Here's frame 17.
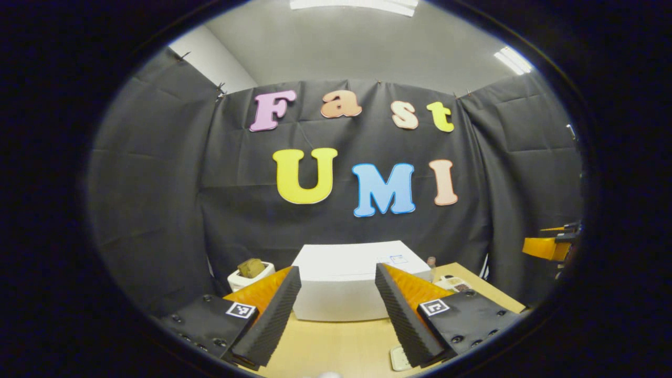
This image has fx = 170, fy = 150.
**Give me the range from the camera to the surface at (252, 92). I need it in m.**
0.918 meters

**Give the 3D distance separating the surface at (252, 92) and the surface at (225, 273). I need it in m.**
1.403 meters

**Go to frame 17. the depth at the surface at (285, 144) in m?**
0.880 meters

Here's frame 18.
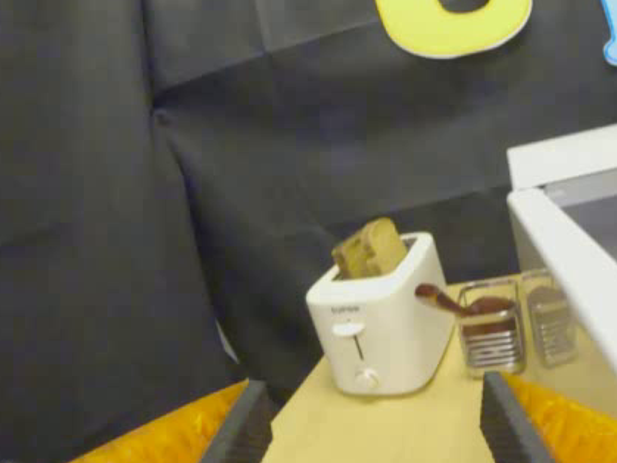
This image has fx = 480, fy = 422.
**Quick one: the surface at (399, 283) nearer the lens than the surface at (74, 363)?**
yes

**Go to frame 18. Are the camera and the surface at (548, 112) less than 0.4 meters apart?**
no

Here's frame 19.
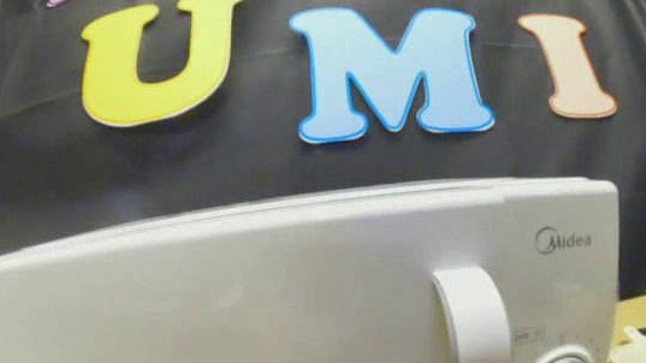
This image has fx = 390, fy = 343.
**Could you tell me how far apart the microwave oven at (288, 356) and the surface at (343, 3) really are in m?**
0.739 meters

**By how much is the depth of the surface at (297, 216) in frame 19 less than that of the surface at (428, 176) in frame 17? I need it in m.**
0.733 meters

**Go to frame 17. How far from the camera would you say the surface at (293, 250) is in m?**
0.782 meters

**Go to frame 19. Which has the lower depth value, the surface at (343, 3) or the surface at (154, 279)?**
the surface at (154, 279)

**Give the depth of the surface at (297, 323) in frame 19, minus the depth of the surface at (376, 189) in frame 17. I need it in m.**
-0.715 meters

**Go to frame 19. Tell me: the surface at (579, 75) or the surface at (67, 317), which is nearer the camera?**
the surface at (67, 317)

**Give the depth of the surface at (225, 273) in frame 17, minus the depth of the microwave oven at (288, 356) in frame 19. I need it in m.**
0.586 meters

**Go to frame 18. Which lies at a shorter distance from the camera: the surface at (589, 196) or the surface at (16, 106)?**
the surface at (589, 196)

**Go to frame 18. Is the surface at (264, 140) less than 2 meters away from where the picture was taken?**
yes

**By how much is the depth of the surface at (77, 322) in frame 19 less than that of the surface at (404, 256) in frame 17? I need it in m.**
0.342 meters

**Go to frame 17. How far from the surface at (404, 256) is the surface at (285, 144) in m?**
0.848 meters

